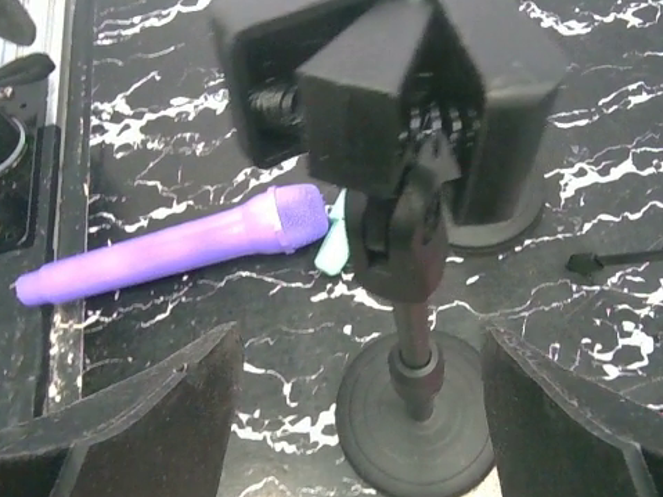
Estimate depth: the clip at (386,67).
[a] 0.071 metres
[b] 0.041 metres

a

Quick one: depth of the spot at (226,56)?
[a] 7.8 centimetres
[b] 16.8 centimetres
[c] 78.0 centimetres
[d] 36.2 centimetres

a

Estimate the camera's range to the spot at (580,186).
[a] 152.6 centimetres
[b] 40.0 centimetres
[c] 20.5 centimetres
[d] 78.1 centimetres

b

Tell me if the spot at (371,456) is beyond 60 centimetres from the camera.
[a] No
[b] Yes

a

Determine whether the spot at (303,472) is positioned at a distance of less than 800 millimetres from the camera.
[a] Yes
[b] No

a

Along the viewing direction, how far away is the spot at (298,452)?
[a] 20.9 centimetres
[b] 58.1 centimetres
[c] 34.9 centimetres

c

